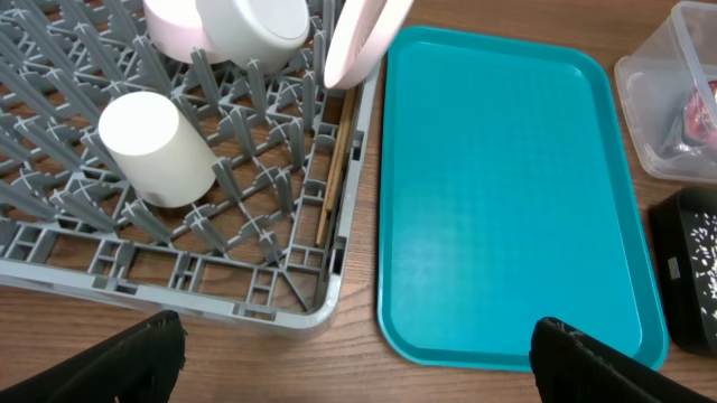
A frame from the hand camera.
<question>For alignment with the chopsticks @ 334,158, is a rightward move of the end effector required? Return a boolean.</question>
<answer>False</answer>
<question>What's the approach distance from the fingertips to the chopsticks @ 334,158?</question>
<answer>Around 29.2 centimetres.</answer>
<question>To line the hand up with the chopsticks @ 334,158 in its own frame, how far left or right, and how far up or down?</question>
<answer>2.6 centimetres to the left, then 5.4 centimetres down.</answer>
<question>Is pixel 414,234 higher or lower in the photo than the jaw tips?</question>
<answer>Higher.</answer>
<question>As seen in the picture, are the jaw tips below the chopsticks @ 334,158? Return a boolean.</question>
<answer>True.</answer>
